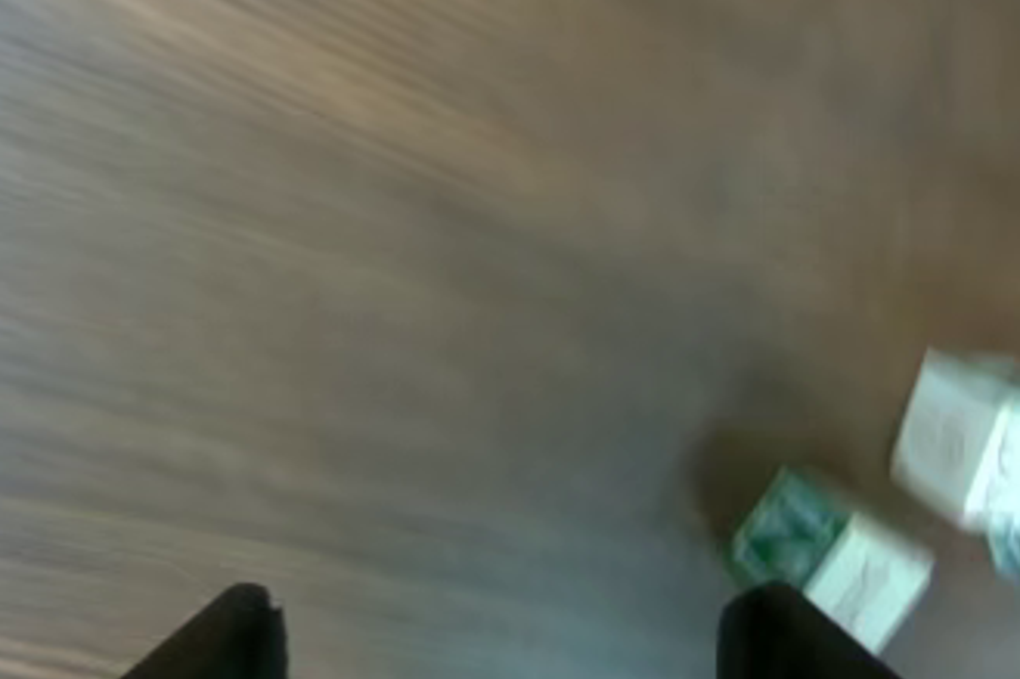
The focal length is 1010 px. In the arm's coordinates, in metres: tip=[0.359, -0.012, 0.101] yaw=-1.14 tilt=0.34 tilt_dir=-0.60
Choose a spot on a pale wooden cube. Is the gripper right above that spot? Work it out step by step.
Pale wooden cube: at (996, 432)
Spot straight below the gripper: (347, 291)
Gap right in the picture ≈ 0.141 m
Gap up in the picture ≈ -0.037 m
Picture right, in the arm's axes = (cos(yaw), sin(yaw)) = (cos(-1.14), sin(-1.14)) = (0.418, -0.909)
Picture up, in the arm's axes = (-sin(yaw), cos(yaw)) = (0.909, 0.418)
Move = gap right × picture right + gap up × picture up = 0.141 × (0.418, -0.909) + (-0.037) × (0.909, 0.418) = (0.025, -0.144) m
Goal = tip + move = (0.359, -0.012) + (0.025, -0.144) = (0.384, -0.156) m
Distance to move = √(0.025² + (-0.144)²) = 0.146 m
Lined up (within 0.02 m)? 0.146 ≥ 0.02, so no
